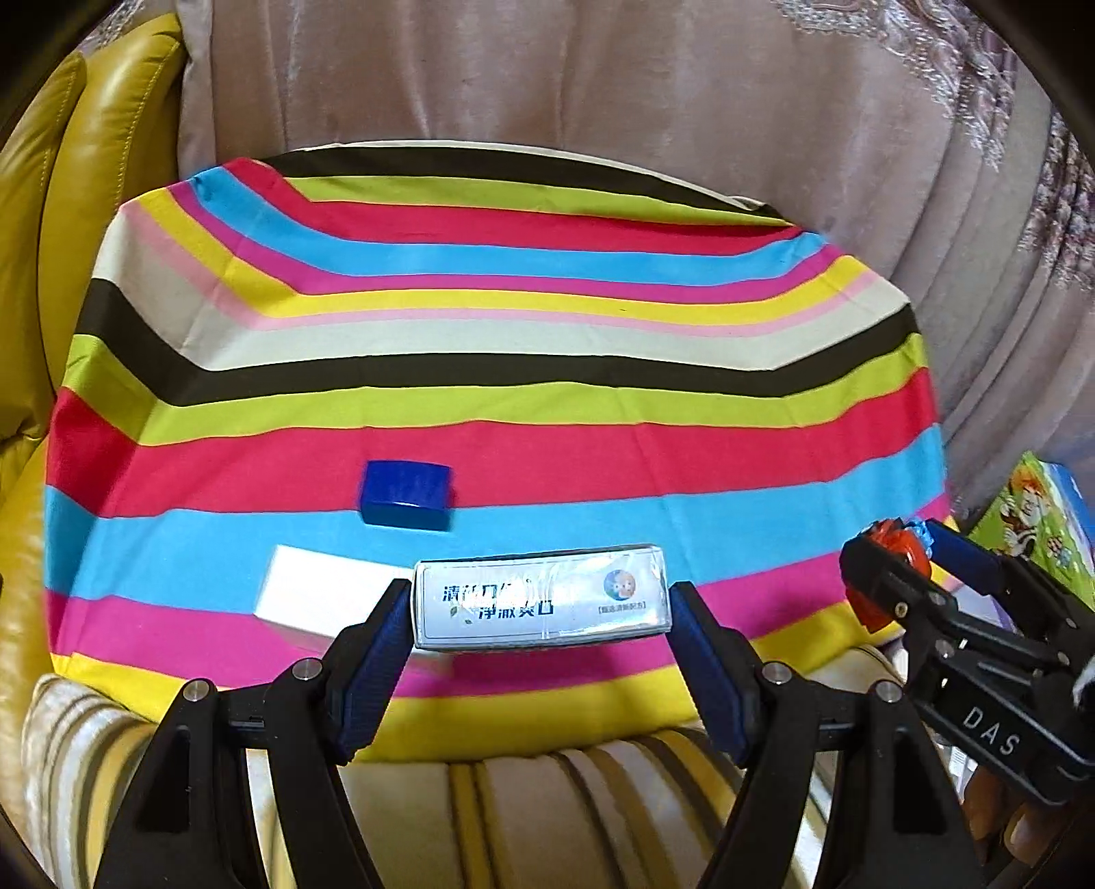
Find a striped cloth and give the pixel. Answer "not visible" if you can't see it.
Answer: x=508, y=329
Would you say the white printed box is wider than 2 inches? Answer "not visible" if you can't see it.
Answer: No
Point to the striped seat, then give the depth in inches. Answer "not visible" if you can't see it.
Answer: x=547, y=806, 4 inches
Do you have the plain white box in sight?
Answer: Yes
